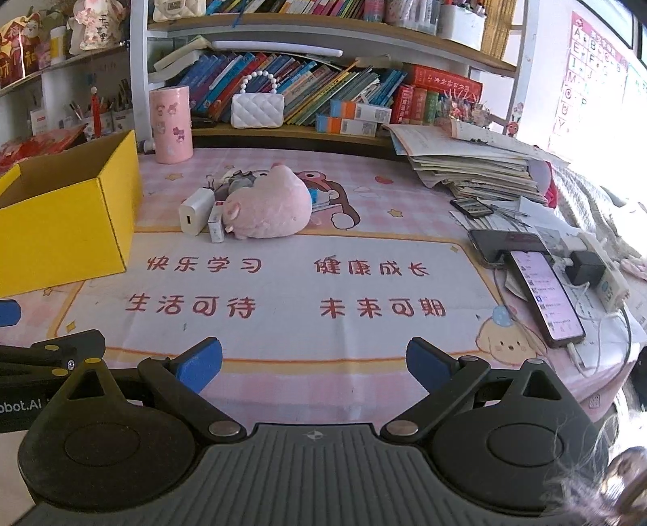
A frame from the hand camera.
- If someone blew on the pink cylinder @ (171, 125) from the side facing away from the middle of the photo, which way would it drift in the image, right or left?
= right
- Seen from the camera, in which direction would pushing the pink plush pig @ (269, 208) sideways first bring it nearer to the pink cylinder @ (171, 125): left or right?
= left
